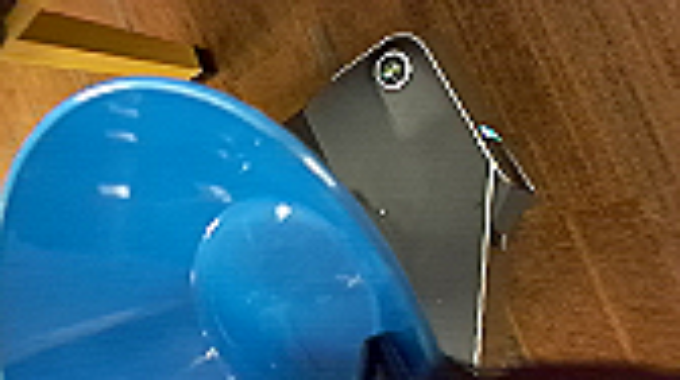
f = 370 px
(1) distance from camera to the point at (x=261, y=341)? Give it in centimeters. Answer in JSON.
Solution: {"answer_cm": 17.7}
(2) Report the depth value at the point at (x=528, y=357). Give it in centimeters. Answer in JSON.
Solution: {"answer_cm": 80.3}
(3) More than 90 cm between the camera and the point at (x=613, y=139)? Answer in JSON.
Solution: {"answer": false}
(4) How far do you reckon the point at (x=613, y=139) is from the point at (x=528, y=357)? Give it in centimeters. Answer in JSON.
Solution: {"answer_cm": 49.0}
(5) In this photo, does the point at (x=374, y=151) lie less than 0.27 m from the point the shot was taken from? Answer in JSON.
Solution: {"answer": false}
